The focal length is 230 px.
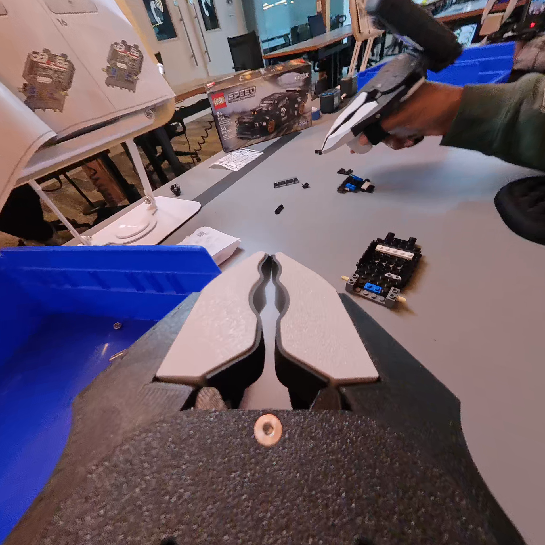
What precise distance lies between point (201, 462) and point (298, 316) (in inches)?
1.98

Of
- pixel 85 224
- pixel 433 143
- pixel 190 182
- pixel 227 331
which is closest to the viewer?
pixel 227 331

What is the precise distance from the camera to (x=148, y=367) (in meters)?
0.065

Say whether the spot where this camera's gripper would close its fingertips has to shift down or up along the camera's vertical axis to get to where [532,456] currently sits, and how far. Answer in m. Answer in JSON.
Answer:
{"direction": "down", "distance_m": 0.121}

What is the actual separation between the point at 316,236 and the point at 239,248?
0.366 ft

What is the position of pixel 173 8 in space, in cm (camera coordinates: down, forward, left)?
(-444.9, 385.6, 166.3)

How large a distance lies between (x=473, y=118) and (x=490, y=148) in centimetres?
4.7

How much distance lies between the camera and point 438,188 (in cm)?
34.4

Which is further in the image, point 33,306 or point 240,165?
point 240,165

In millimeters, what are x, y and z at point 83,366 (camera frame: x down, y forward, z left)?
(99, 241, 199)

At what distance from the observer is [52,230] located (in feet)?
5.620

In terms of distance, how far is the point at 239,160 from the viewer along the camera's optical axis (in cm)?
57.6

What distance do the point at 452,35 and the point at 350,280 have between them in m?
0.307

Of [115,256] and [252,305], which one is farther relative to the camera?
[115,256]

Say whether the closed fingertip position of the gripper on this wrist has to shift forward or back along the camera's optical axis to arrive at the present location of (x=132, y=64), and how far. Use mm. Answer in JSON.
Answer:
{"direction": "forward", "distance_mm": 166}

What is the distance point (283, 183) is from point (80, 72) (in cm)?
31.0

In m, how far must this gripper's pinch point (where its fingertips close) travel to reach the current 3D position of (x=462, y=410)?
0.171

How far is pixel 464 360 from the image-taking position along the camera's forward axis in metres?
0.181

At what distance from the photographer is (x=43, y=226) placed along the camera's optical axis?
161.2 cm

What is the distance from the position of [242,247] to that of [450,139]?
0.332 metres

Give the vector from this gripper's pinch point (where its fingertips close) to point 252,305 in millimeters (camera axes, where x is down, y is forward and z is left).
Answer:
(22, -55, 7)

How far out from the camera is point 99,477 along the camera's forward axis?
4.2 cm

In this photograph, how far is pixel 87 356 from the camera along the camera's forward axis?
0.817ft

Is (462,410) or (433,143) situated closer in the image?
(462,410)

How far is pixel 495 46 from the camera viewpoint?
0.550 m

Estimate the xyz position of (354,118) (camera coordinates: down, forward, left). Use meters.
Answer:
(-0.222, 0.330, -0.118)

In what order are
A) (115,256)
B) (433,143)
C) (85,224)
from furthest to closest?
(85,224), (433,143), (115,256)
